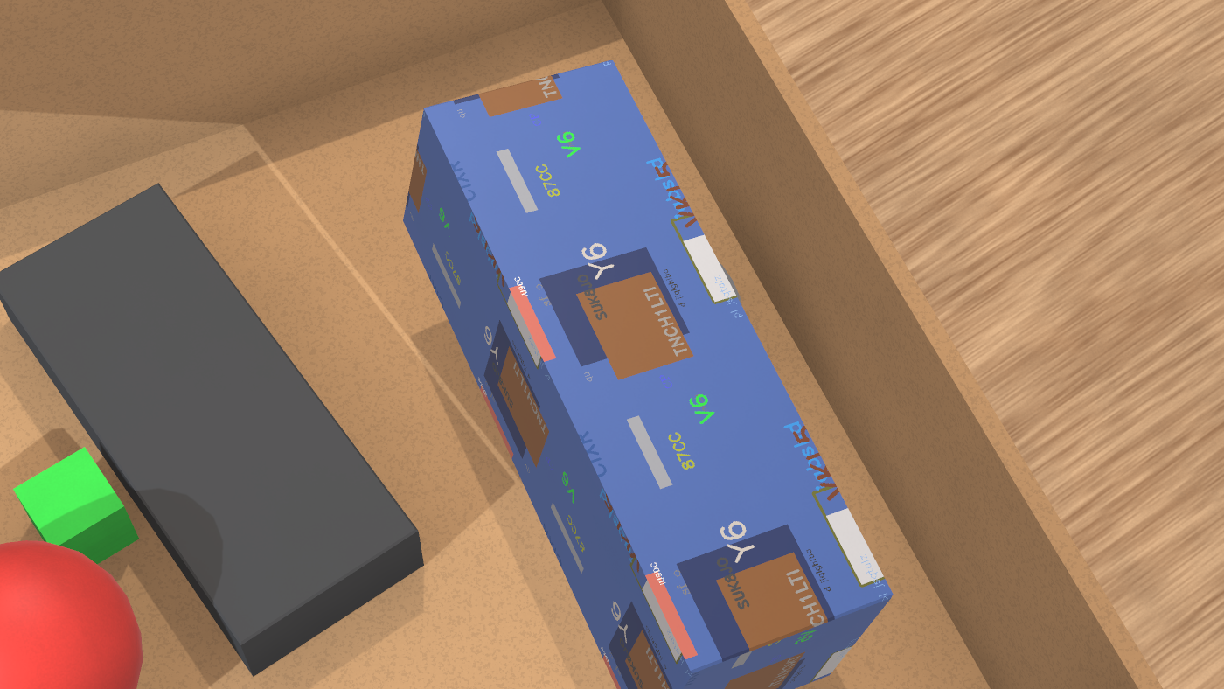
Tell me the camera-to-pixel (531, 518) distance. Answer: 0.748 m
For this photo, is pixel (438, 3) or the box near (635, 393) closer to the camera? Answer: the box near (635, 393)
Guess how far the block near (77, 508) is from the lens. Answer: 0.716 m
